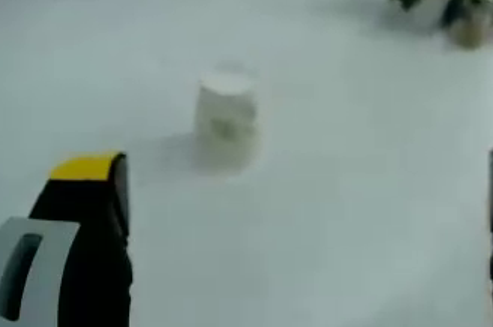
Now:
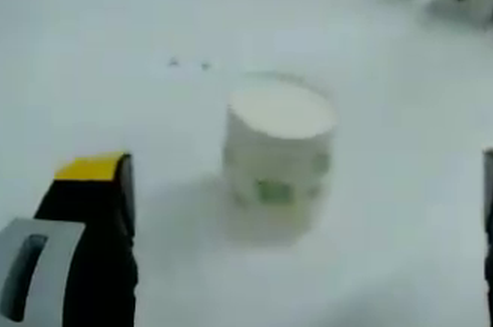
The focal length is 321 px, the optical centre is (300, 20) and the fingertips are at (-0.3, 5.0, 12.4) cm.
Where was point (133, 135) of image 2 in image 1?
[126, 135]
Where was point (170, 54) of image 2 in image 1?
[157, 64]
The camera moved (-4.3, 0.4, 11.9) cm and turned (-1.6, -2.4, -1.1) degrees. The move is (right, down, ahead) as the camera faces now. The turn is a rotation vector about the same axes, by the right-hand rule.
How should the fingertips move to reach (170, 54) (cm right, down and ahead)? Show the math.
Match in image 1: (157, 64)
Lens distortion: too large to triangulate
Estimated depth ≈ 32.4 cm
Right of the camera ≈ -14.0 cm
Down from the camera ≈ 3.7 cm
From the fingertips = (right, down, depth) − fingertips = (-14.0, 3.7, 32.4) − (-0.3, 5.0, 12.4) = (-13.7, -1.3, 20.0) cm
Between the fingers? no
